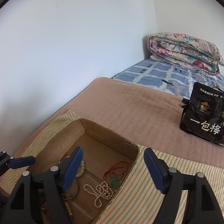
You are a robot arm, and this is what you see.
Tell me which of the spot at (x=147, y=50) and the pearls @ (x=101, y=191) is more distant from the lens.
It would be the spot at (x=147, y=50).
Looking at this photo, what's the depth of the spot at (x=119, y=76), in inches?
I'd say 23.9 inches.
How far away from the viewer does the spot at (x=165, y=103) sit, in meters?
I'd say 0.353 meters.
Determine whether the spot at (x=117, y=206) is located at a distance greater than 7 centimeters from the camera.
Yes.
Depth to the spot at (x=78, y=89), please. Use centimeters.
The spot at (x=78, y=89) sits about 47.2 centimeters away.
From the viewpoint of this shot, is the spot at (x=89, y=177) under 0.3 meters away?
Yes.
